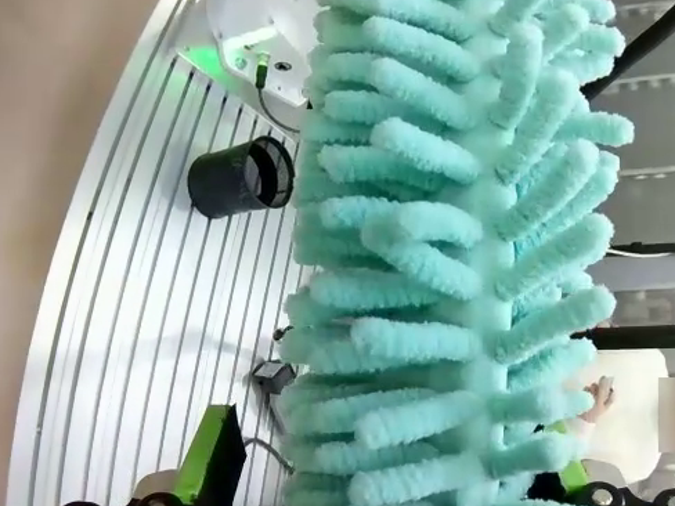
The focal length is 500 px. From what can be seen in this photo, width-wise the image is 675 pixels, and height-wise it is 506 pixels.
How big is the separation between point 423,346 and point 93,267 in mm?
460

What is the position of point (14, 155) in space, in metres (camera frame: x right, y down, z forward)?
(-0.211, -0.066, 0.277)

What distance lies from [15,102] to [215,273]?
13.69 inches

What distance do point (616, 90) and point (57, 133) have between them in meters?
2.672

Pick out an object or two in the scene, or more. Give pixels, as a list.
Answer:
- duster (443, 279)

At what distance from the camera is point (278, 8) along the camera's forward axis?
1.790ft

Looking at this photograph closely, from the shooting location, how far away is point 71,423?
1.388ft

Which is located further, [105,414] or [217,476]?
[105,414]

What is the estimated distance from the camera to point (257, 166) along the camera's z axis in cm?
57.4

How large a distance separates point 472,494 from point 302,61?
2.040 ft

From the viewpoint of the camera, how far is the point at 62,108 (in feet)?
1.008

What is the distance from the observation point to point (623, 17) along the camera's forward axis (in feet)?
7.810

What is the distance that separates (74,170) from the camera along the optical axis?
315 millimetres

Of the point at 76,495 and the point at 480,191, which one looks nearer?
the point at 480,191

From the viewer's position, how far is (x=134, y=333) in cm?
49.8

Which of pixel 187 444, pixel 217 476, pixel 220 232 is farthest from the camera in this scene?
pixel 220 232

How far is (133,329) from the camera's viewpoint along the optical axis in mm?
496

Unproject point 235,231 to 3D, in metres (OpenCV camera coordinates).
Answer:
(-0.129, -0.028, 0.626)
